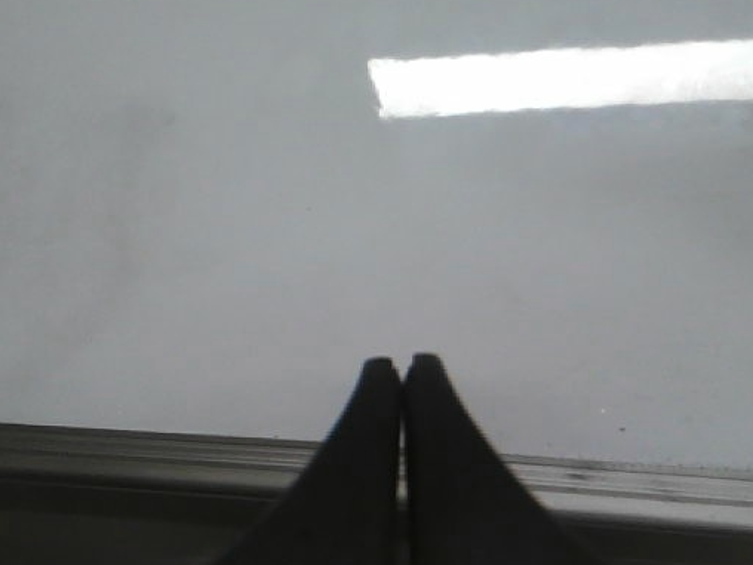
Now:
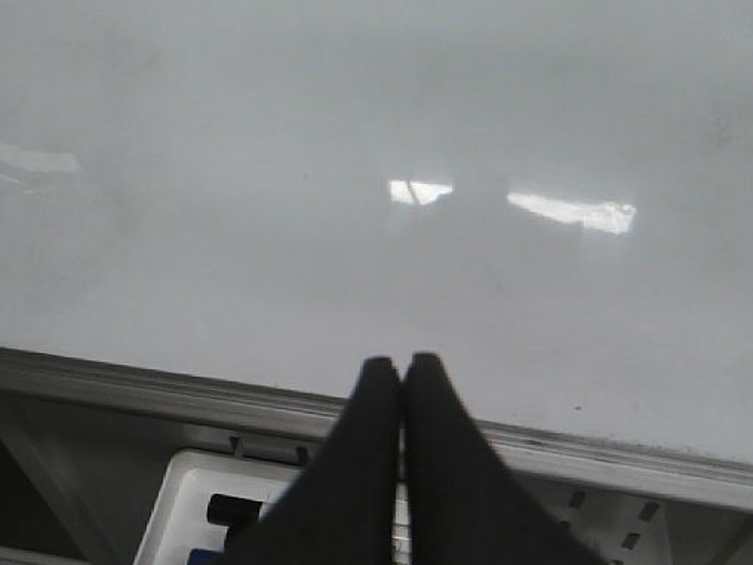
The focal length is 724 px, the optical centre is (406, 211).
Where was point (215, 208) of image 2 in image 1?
[218, 248]
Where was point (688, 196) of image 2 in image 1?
[694, 183]
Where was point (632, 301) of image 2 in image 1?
[659, 297]
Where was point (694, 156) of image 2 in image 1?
[691, 145]
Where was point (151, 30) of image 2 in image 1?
[169, 95]
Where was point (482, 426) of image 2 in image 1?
[513, 462]
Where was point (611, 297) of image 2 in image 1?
[635, 294]
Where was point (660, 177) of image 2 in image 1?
[662, 168]
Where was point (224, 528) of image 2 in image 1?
out of view
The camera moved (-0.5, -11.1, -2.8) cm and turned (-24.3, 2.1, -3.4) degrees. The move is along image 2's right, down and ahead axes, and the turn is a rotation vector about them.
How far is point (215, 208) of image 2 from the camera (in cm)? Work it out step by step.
Match in image 1: (218, 248)
Lens distortion: small
With the camera's turn undone = (218, 248) rotated by (24.3, -2.1, 3.4) degrees = (181, -87)
Parallax in y = -87 - 208 = -295 px
Pixels from centre = -87 - 211 = -298 px
Depth = (focal length · move down - pixels from centre · move ahead) / parallax = (724 · (-11.1) - (-298) · (-2.8)) / (-295) = (-8036.4 - 834.4) / (-295) = -8870.8 / (-295) = 30.1 cm
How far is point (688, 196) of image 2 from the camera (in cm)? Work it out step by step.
Match in image 1: (694, 183)
Lens distortion: small
With the camera's turn undone = (694, 183) rotated by (24.3, -2.1, 3.4) degrees = (704, -128)
Parallax in y = -128 - 196 = -324 px
Pixels from centre = -128 - 211 = -339 px
Depth = (focal length · move down - pixels from centre · move ahead) / parallax = (724 · (-11.1) - (-339) · (-2.8)) / (-324) = (-8036.4 - 949.2) / (-324) = -8985.6 / (-324) = 27.7 cm
